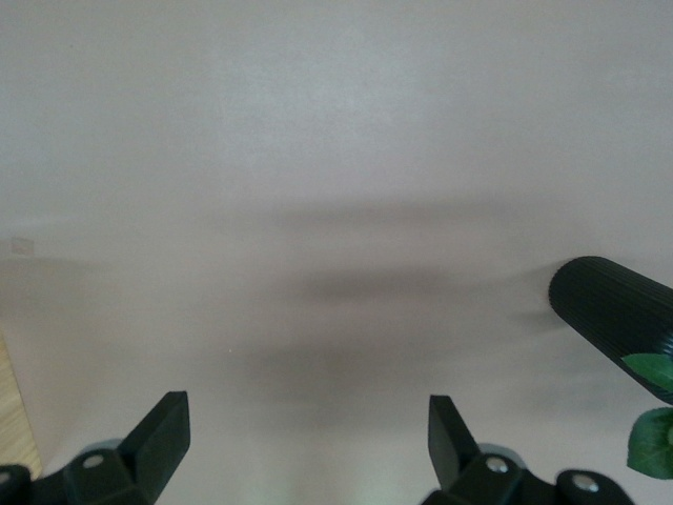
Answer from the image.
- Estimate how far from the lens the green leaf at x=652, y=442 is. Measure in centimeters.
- 30.2 centimeters
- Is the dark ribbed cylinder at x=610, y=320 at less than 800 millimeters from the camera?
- yep
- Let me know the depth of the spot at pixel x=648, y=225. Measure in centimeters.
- 50.8 centimeters
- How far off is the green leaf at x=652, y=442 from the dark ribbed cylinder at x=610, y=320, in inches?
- 5.3 inches
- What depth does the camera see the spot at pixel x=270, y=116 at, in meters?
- 0.483 meters
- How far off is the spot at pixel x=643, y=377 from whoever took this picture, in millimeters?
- 329 millimeters
